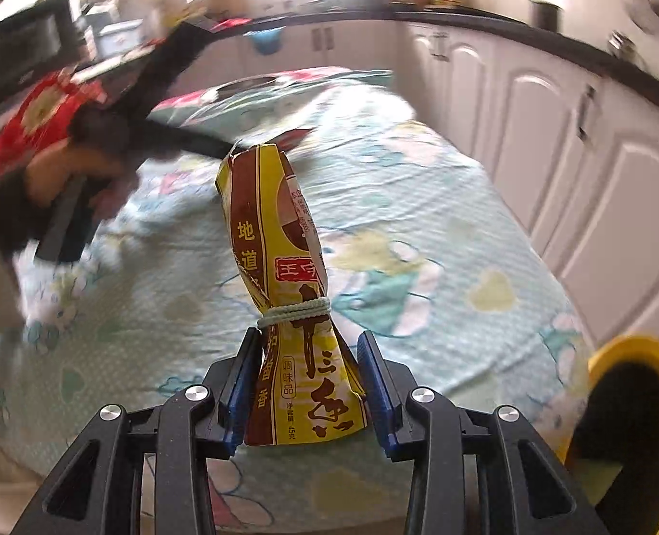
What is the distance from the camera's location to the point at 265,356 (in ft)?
0.343

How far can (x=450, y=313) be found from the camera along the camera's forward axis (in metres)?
0.155

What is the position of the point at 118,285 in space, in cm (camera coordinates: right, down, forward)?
(-15.7, 1.4, 17.9)

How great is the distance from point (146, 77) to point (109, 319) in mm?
165

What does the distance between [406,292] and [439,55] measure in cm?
123.9

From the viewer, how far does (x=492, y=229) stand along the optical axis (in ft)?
0.644

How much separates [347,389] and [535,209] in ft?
2.736

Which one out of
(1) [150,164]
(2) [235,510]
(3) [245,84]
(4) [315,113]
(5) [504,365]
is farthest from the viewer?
(3) [245,84]

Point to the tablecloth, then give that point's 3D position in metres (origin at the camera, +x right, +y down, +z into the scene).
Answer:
(433,258), at (0.067, -0.006, 0.183)

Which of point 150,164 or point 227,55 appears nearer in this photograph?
point 150,164

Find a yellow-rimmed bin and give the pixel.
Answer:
[644, 436]

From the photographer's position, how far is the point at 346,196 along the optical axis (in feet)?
0.756

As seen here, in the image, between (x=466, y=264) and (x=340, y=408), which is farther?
(x=466, y=264)

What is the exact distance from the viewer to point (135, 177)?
6.94 inches

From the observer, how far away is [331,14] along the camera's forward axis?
1.073 metres

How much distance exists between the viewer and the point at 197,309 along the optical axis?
6.50 inches

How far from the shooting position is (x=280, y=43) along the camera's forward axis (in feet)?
3.772

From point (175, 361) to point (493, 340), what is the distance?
0.569ft

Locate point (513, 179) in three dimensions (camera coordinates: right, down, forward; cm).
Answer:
(56.4, -26.6, 74.6)
